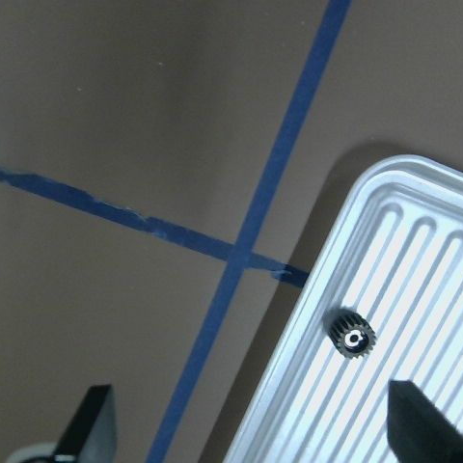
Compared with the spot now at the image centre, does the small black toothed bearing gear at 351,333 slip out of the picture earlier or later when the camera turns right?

Later.

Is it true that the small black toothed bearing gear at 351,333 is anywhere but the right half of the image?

No.

